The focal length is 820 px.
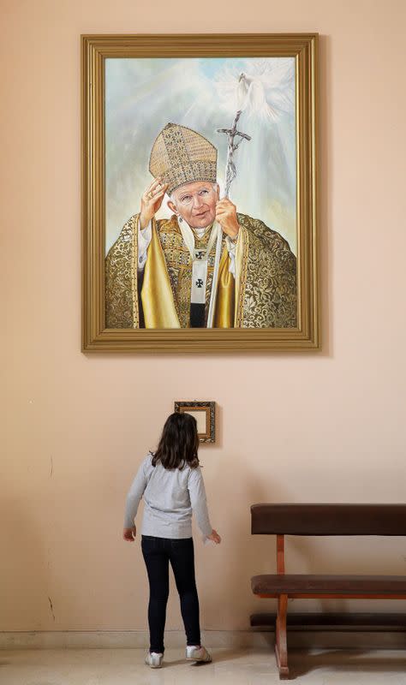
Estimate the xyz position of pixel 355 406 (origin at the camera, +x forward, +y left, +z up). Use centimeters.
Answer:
(557, -104, -44)

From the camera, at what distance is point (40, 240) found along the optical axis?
18.5 ft

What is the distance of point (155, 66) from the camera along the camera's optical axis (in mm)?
5637

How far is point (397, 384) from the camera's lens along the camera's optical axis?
18.3 feet

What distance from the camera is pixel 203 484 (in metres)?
5.05

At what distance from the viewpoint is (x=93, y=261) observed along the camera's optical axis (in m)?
5.59

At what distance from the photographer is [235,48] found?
561 cm

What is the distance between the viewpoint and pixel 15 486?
5.58 metres

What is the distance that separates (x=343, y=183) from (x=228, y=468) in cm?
211

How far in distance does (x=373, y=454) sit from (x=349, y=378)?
0.54 metres

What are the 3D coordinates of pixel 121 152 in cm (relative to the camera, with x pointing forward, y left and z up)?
(562, 56, 131)

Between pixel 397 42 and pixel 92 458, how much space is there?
3.54 m

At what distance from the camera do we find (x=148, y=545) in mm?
5039

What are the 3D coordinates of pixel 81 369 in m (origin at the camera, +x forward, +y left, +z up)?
(5.60, 0.83, -0.19)

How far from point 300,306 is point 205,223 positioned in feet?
2.84

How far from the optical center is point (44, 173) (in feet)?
18.5

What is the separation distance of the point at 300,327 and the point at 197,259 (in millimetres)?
842

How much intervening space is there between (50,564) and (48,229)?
230 cm
